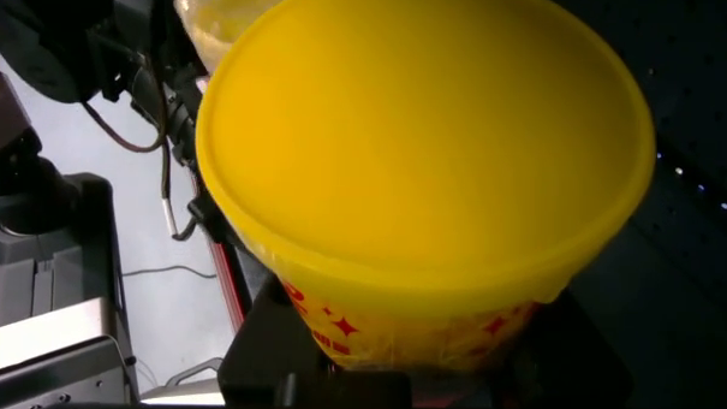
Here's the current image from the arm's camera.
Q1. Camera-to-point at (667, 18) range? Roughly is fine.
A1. 0.24 metres

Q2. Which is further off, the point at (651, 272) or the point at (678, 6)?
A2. The point at (651, 272)

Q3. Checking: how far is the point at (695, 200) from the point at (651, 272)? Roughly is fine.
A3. 0.06 metres

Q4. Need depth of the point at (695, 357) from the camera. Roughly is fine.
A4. 0.27 metres

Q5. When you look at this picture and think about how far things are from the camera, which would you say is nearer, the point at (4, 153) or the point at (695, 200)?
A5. The point at (695, 200)

